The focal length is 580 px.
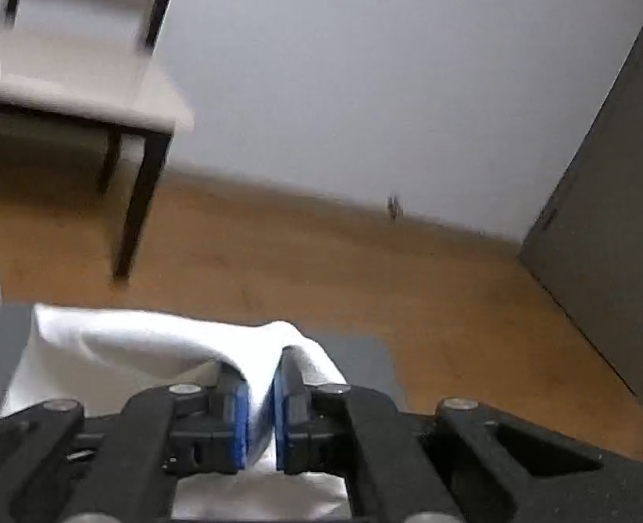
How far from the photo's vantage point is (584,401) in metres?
1.602

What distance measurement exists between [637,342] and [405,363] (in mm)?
923

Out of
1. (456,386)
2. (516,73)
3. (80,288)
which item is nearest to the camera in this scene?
(80,288)

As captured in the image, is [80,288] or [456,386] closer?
[80,288]

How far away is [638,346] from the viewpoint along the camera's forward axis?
5.674 ft

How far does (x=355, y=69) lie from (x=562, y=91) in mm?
826

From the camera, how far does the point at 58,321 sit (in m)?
0.136

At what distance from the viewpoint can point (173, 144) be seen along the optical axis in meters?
1.508

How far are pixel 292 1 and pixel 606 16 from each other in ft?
3.807

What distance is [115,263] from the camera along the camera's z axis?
1.231 m

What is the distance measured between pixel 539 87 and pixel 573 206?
1.591 feet

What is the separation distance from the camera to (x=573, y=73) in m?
1.834

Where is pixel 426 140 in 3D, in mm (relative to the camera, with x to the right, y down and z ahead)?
(335, -378, 1790)

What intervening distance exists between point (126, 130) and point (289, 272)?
25.85 inches

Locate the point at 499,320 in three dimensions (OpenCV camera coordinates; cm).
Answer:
(56.9, 19.2, 178.4)

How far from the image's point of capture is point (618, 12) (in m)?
1.739

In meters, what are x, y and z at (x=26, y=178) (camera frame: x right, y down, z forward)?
(-0.738, -0.203, 1.314)

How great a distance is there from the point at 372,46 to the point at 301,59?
20.8 cm

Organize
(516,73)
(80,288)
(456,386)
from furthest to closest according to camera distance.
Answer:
(516,73) → (456,386) → (80,288)

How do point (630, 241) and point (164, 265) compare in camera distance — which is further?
point (630, 241)

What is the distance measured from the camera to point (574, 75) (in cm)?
184.3

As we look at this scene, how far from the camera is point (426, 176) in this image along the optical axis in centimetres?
188.3

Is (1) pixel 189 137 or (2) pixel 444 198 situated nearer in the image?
(1) pixel 189 137
